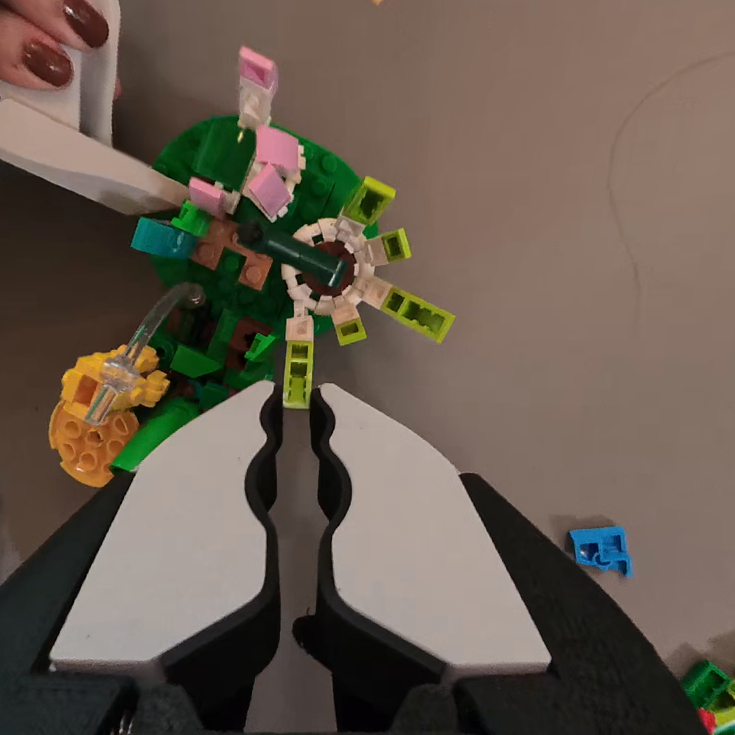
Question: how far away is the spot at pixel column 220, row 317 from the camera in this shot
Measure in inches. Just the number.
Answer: 6

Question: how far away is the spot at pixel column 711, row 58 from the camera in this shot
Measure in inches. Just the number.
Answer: 8

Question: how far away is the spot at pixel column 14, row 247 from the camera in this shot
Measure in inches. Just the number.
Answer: 8

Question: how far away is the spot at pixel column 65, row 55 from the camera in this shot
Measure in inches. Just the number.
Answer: 6

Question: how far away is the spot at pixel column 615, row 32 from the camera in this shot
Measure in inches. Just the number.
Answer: 8

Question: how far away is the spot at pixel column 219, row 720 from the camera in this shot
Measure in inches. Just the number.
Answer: 7

